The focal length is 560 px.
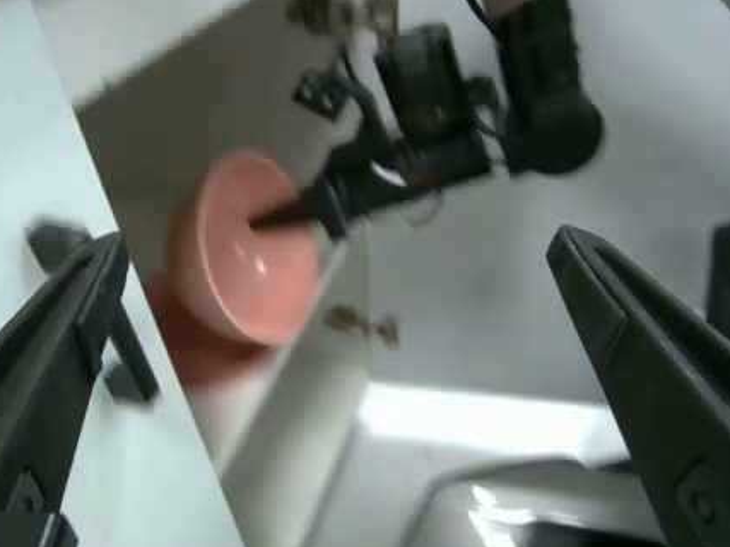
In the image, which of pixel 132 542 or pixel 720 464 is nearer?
pixel 720 464

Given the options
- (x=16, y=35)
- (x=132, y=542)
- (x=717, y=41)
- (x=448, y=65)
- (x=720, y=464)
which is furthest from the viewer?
(x=717, y=41)

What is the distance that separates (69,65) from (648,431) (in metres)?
0.21

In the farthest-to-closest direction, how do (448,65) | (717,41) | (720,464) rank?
(717,41), (448,65), (720,464)

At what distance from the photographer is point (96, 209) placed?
21.7 centimetres

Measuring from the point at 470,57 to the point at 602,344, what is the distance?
1.622 ft

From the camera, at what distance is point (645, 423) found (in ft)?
0.33

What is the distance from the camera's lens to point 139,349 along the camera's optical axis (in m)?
0.24

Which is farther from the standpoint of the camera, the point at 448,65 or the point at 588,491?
the point at 588,491

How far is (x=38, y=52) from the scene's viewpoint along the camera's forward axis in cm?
17.9

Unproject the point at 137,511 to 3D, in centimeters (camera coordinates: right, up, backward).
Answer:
(-11.7, -12.3, -27.3)

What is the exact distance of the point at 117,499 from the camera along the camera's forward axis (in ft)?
0.84

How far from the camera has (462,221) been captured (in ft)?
2.18

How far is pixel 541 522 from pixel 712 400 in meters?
0.56

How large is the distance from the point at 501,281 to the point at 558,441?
0.36 metres

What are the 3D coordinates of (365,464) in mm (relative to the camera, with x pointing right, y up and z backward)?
(-2, -293, -857)

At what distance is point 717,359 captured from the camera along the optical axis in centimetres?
9.5

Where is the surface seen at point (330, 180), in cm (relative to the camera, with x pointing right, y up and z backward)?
(-2.8, 7.3, -44.2)

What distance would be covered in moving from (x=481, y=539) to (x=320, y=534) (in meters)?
0.28

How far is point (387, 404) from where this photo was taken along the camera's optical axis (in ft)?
3.11

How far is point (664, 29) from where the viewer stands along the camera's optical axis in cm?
52.1

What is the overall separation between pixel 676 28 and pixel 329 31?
1.006ft

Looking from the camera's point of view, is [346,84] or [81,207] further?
[346,84]
